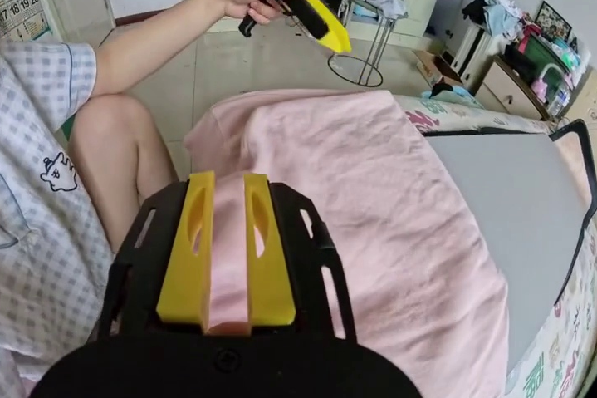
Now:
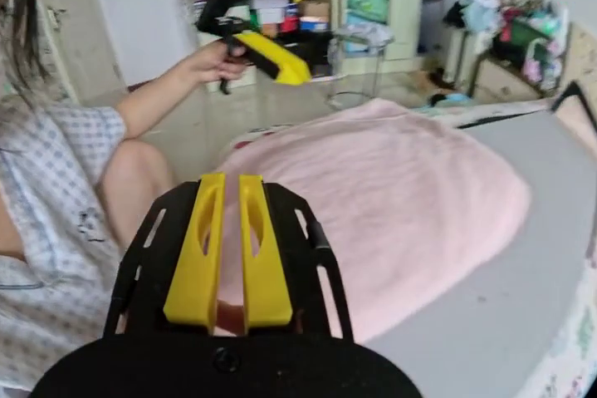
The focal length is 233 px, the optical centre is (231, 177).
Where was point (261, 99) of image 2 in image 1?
[258, 45]
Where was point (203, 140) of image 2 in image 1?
[188, 85]
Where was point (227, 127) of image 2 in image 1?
[215, 73]
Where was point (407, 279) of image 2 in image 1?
[371, 311]
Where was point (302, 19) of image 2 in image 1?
out of view
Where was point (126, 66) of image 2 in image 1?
out of view
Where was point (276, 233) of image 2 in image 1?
on the gripper
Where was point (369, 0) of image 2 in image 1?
out of view
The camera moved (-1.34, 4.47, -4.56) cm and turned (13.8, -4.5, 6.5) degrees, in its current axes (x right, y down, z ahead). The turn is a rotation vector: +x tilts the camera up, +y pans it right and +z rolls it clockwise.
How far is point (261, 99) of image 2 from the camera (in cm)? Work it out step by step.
Same point in image 1: (258, 45)
Lens distortion: too large to triangulate
Depth by eye ≈ 177.4 cm
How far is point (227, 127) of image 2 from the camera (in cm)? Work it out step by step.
Same point in image 1: (215, 73)
Lens distortion: small
Corrected for the turn = (215, 73) rotated by (-13.8, 4.5, -6.5) degrees = (226, 136)
Parallax in y = 136 - 127 = 9 px, too small to triangulate
Depth by eye ≈ 155.9 cm
